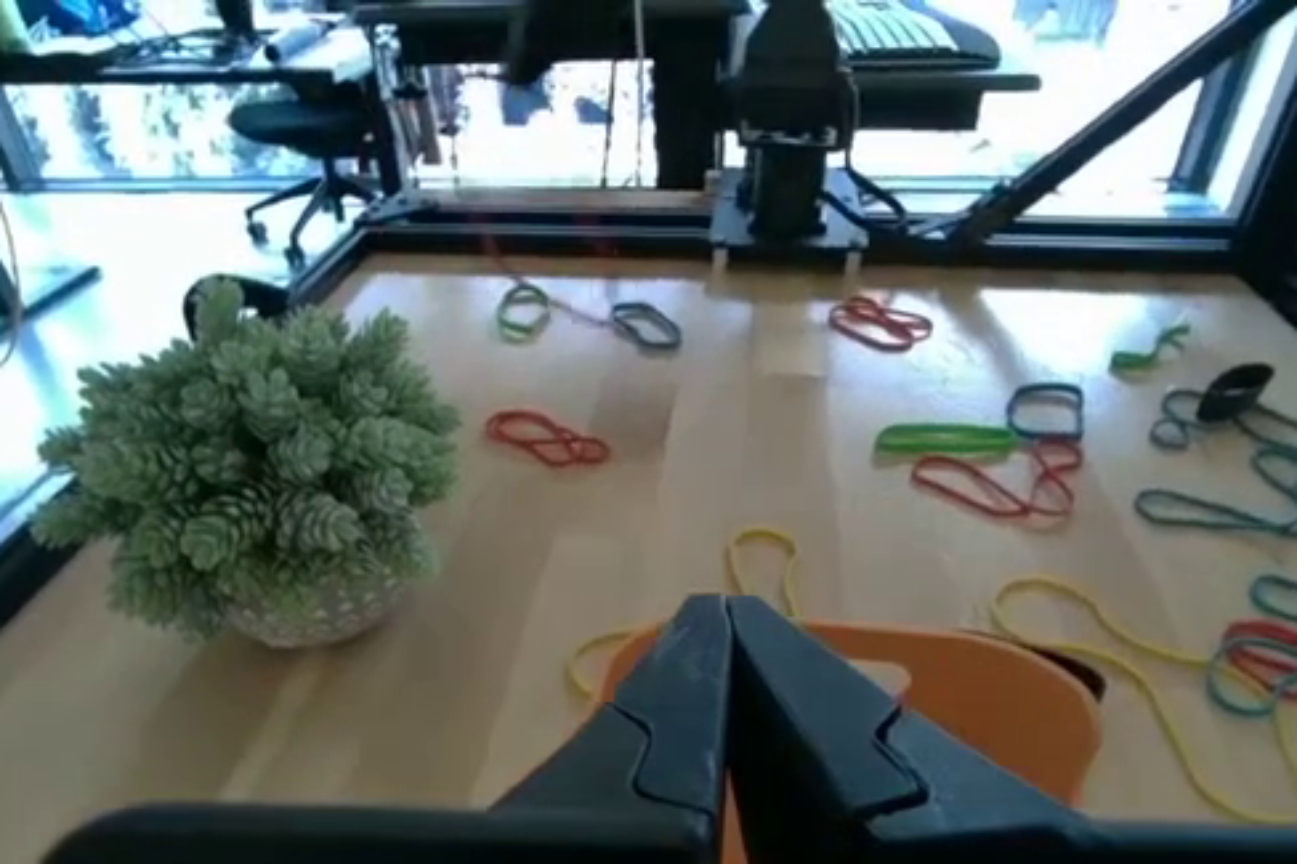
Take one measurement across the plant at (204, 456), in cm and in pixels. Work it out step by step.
Physical span: about 13.6 cm
Endpoints: (57, 430), (433, 499)
Apparent span = sqrt((433 - 57)^2 + (499 - 430)^2) = 382 px
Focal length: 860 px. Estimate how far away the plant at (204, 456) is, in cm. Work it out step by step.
Distance = focal length * physical span / apparent span = 860 * 13.6 / 382 = 30.6 cm
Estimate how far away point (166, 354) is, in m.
0.31
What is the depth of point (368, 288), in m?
0.69
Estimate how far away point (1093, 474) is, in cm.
46.2
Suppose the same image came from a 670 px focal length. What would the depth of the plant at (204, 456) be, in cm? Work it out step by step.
Distance = focal length * physical span / apparent span = 670 * 13.6 / 382 = 23.9 cm
